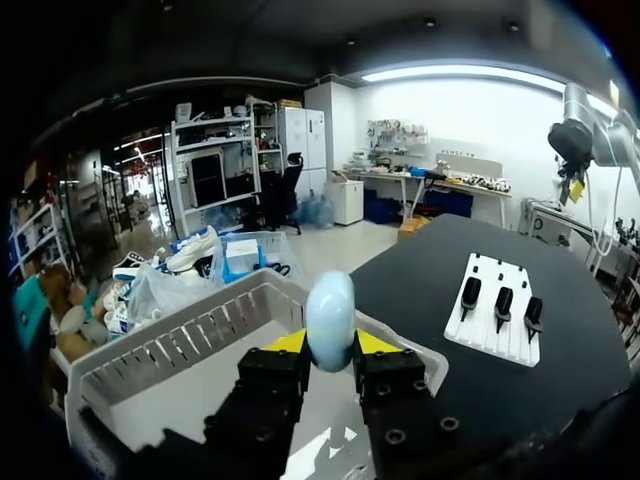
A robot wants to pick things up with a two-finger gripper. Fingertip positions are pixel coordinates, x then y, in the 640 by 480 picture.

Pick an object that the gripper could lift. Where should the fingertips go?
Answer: [[453, 299], [481, 308]]

